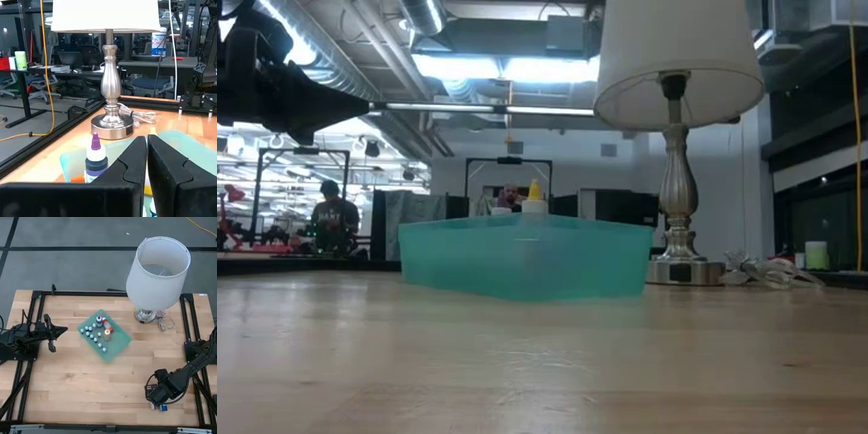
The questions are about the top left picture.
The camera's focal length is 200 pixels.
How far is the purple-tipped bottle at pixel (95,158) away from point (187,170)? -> 19.3 cm
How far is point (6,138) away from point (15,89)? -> 173.2 cm
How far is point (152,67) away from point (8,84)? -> 317.0 cm
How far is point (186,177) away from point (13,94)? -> 377.4 cm
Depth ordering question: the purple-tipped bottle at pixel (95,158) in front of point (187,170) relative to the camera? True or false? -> false
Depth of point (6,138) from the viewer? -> 205.9 cm
